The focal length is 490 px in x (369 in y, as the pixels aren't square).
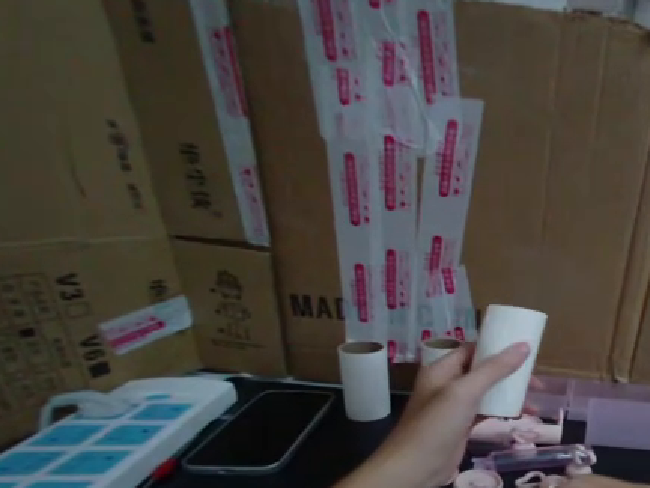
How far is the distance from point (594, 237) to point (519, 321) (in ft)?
0.641

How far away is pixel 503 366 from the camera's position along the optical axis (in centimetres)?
29.0

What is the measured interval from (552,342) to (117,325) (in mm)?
423

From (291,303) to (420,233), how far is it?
186 millimetres

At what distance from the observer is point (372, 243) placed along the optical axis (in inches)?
21.93

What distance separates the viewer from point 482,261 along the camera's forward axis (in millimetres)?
510

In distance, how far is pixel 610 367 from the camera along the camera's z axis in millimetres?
463

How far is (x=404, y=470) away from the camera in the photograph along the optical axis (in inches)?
10.23

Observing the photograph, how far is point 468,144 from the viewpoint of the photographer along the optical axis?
48.8 cm

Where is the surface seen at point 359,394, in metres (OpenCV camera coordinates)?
(0.019, 0.195, 0.516)

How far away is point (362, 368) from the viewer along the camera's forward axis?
51.2 centimetres

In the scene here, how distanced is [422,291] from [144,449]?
288 millimetres

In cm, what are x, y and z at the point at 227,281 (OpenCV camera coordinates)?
(-9.5, 5.6, 63.3)

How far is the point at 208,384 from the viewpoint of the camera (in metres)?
0.590

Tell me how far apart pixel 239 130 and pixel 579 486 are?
0.498m

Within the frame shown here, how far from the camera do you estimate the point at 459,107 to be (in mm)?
484

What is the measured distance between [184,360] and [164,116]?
0.332 metres

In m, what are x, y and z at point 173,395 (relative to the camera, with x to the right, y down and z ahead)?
(-0.141, 0.193, 0.562)
